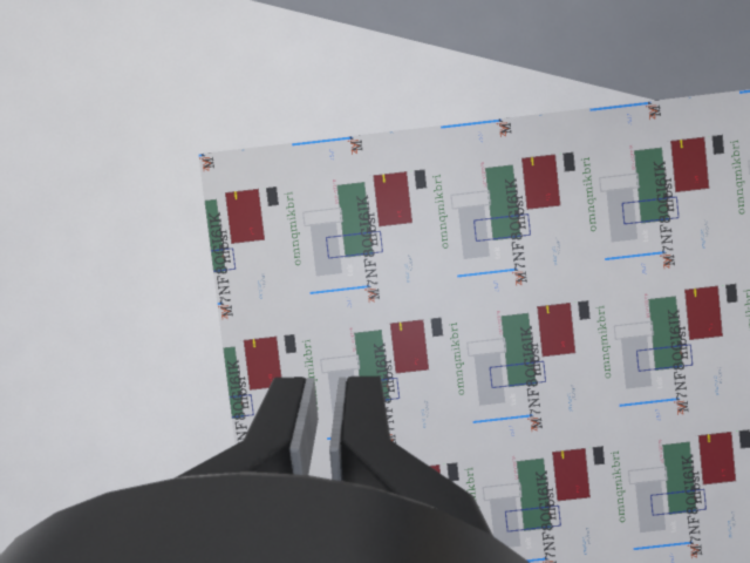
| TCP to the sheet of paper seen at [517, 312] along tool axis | 6.3 cm |
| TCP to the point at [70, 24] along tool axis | 10.5 cm |
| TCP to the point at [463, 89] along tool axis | 9.6 cm |
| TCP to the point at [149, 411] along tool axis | 4.6 cm |
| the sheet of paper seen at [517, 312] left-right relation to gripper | right |
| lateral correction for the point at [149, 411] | left |
